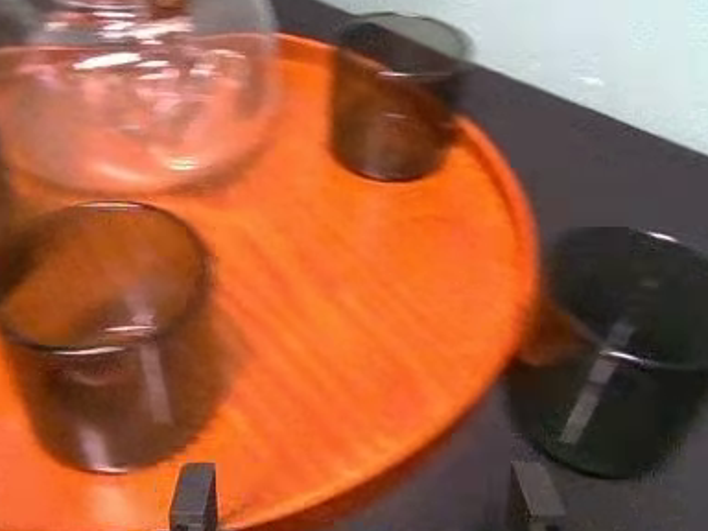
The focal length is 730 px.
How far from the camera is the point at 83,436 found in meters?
0.209

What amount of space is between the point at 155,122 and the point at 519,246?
0.162 m

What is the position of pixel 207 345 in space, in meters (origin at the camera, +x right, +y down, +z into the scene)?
(-0.045, 0.025, 0.223)

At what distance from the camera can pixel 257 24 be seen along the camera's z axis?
13.08 inches

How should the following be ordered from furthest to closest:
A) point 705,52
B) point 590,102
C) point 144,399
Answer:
point 590,102 > point 705,52 > point 144,399

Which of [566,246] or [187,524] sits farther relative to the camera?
[566,246]

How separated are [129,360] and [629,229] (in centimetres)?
17.0

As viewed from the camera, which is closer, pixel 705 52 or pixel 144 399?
pixel 144 399

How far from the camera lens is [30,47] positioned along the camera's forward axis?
290mm

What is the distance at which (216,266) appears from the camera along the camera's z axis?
301 millimetres

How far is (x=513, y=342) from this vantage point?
261mm

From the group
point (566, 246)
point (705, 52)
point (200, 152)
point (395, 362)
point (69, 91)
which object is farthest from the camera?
point (705, 52)

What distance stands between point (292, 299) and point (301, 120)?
13.8cm

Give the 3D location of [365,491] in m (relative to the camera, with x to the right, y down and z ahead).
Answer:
(0.004, 0.069, 0.220)

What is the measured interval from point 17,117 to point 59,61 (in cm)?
3.2

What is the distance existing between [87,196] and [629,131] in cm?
29.6

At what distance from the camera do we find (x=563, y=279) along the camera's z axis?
0.256 metres

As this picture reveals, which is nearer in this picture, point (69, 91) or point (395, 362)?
point (395, 362)

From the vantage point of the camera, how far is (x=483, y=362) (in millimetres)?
267

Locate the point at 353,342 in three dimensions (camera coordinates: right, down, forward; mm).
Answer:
(0, 29, 274)

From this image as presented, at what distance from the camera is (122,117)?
295 millimetres

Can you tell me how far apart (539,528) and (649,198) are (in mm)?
251

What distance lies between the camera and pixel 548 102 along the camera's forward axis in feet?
1.435
